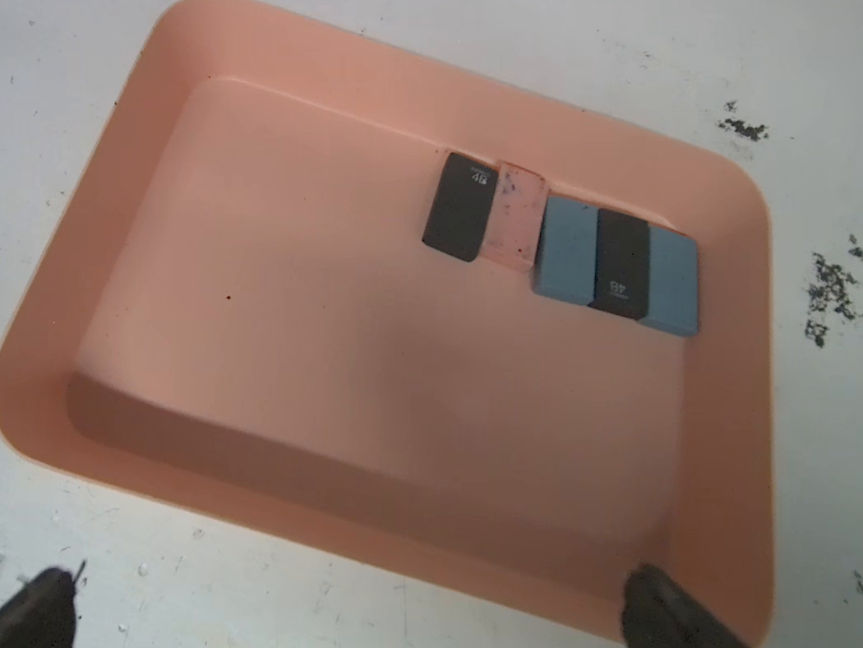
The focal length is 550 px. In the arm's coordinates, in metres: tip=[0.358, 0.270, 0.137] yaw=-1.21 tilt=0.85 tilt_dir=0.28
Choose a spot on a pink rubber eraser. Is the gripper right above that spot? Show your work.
Pink rubber eraser: at (523, 188)
Spot straight below the gripper: (322, 555)
Gap right in the picture ≈ 0.089 m
Gap up in the picture ≈ 0.146 m
Picture right, in the arm's axes = (cos(yaw), sin(yaw)) = (cos(-1.21), sin(-1.21)) = (0.353, -0.936)
Picture up, in the arm's axes = (-sin(yaw), cos(yaw)) = (0.936, 0.353)
Move = gap right × picture right + gap up × picture up = 0.089 × (0.353, -0.936) + 0.146 × (0.936, 0.353) = (0.168, -0.032) m
New position = tip + move = (0.358, 0.270) + (0.168, -0.032) = (0.526, 0.238) m
Distance to move = √(0.168² + (-0.032)²) = 0.171 m
Lined up (within 0.02 m)? 0.171 ≥ 0.02, so no
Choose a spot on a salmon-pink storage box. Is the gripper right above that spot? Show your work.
Salmon-pink storage box: at (336, 386)
Spot straight below the gripper: (322, 555)
Gap right in the picture ≈ 0.003 m
Gap up in the picture ≈ 0.060 m
Picture right, in the arm's axes = (cos(yaw), sin(yaw)) = (cos(-1.21), sin(-1.21)) = (0.353, -0.936)
Picture up, in the arm's axes = (-sin(yaw), cos(yaw)) = (0.936, 0.353)
Move = gap right × picture right + gap up × picture up = 0.003 × (0.353, -0.936) + 0.060 × (0.936, 0.353) = (0.057, 0.018) m
New position = tip + move = (0.358, 0.270) + (0.057, 0.018) = (0.415, 0.288) m
Distance to move = √(0.057² + 0.018²) = 0.060 m
Lined up (within 0.02 m)? 0.060 ≥ 0.02, so no
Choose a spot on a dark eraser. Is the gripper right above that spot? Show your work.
Dark eraser: at (463, 201)
Spot straight below the gripper: (322, 555)
Gap right in the picture ≈ 0.059 m
Gap up in the picture ≈ 0.137 m
Picture right, in the arm's axes = (cos(yaw), sin(yaw)) = (cos(-1.21), sin(-1.21)) = (0.353, -0.936)
Picture up, in the arm's axes = (-sin(yaw), cos(yaw)) = (0.936, 0.353)
Move = gap right × picture right + gap up × picture up = 0.059 × (0.353, -0.936) + 0.137 × (0.936, 0.353) = (0.149, -0.007) m
New position = tip + move = (0.358, 0.270) + (0.149, -0.007) = (0.507, 0.263) m
Distance to move = √(0.149² + (-0.007)²) = 0.149 m
Lined up (within 0.02 m)? 0.149 ≥ 0.02, so no
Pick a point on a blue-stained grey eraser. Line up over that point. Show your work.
Blue-stained grey eraser: at (566, 247)
Spot straight below the gripper: (322, 555)
Gap right in the picture ≈ 0.107 m
Gap up in the picture ≈ 0.119 m
Picture right, in the arm's axes = (cos(yaw), sin(yaw)) = (cos(-1.21), sin(-1.21)) = (0.353, -0.936)
Picture up, in the arm's axes = (-sin(yaw), cos(yaw)) = (0.936, 0.353)
Move = gap right × picture right + gap up × picture up = 0.107 × (0.353, -0.936) + 0.119 × (0.936, 0.353) = (0.149, -0.058) m
New position = tip + move = (0.358, 0.270) + (0.149, -0.058) = (0.507, 0.212) m
Distance to move = √(0.149² + (-0.058)²) = 0.160 m
Lined up to begin with (within 0.02 m)? 0.160 ≥ 0.02, so no
